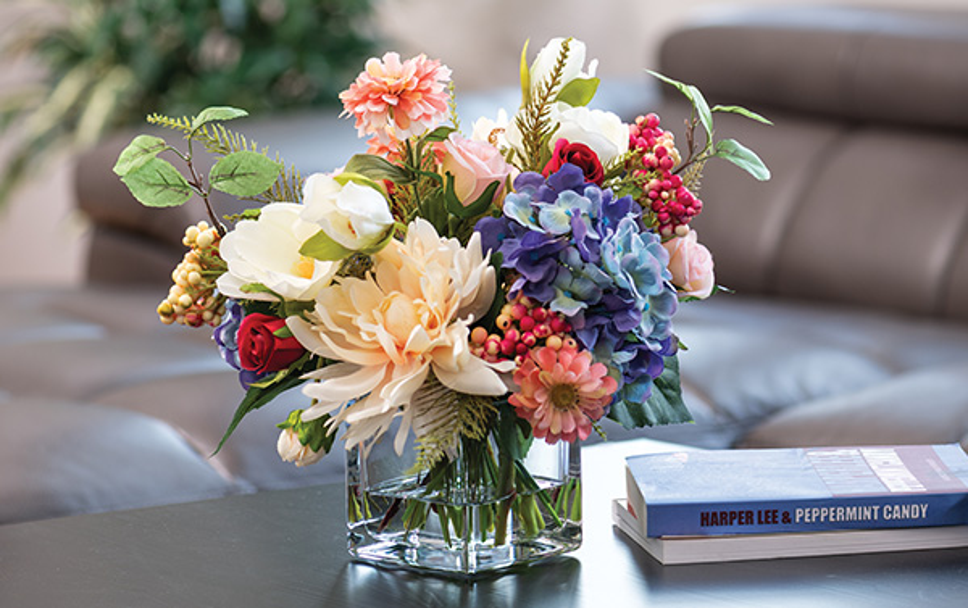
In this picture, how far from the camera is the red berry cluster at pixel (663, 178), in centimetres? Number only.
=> 136.5
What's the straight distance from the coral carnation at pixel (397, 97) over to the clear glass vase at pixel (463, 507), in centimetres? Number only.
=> 28.1
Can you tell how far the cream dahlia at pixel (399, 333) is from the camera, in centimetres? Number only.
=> 131.5
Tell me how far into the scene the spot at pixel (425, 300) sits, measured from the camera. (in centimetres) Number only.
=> 131.9
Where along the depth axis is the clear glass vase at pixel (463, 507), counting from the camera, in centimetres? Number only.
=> 138.6
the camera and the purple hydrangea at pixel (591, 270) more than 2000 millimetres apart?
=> Nope.
